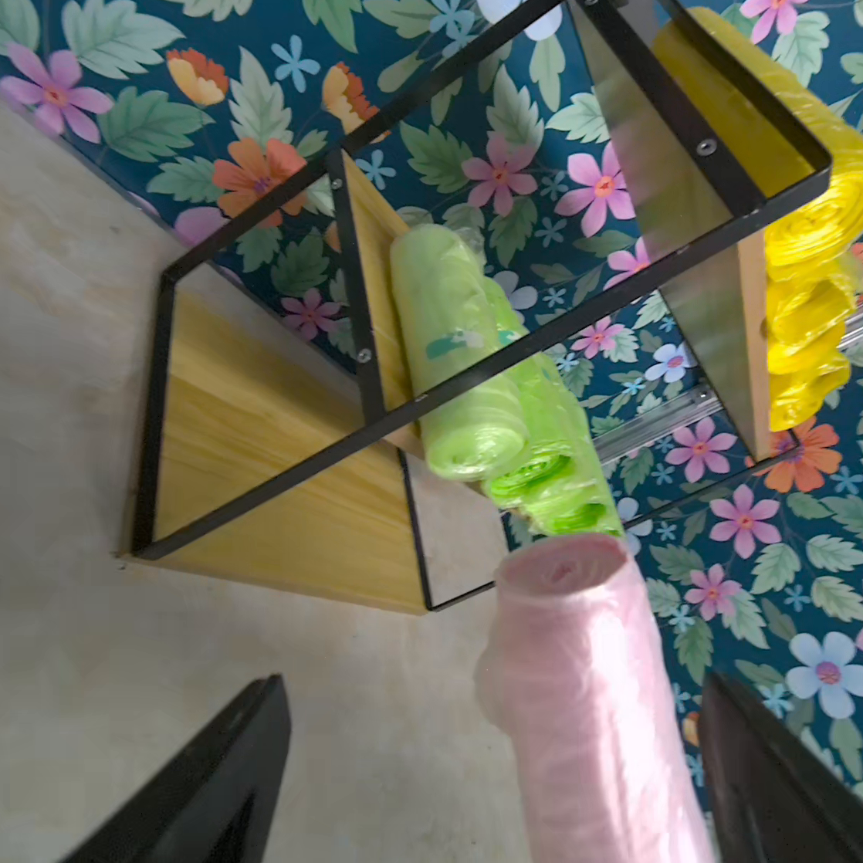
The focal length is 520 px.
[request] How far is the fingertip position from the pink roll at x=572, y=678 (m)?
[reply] ~0.071 metres.
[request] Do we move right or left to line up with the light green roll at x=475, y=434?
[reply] Left.
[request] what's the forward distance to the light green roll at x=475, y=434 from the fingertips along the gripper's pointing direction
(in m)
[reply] ~0.151 metres.
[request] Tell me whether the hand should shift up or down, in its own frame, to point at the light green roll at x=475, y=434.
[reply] Down.
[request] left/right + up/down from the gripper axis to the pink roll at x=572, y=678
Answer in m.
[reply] 0.021 metres to the right, then 0.052 metres down.
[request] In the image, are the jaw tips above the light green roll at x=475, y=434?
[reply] No.
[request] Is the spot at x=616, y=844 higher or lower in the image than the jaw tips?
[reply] Lower.
